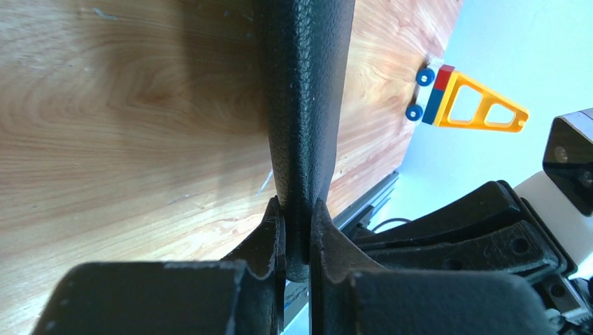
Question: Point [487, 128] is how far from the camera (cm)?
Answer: Approximately 48 centimetres

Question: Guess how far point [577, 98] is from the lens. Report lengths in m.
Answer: Approximately 0.55 metres

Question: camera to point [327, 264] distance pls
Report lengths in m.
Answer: Approximately 0.07 metres

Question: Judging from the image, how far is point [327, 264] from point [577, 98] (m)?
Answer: Approximately 0.71 metres

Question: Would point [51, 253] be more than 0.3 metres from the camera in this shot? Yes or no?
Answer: No

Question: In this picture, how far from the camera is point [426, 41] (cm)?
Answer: Approximately 46 centimetres

